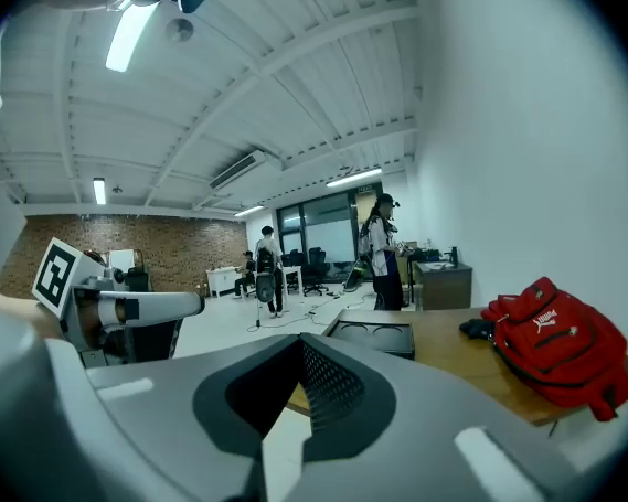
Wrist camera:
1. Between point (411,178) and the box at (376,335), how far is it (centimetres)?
386.1cm
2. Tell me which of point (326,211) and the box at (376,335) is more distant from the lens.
point (326,211)
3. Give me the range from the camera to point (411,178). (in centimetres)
322.7cm
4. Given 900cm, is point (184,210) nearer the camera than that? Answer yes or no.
yes
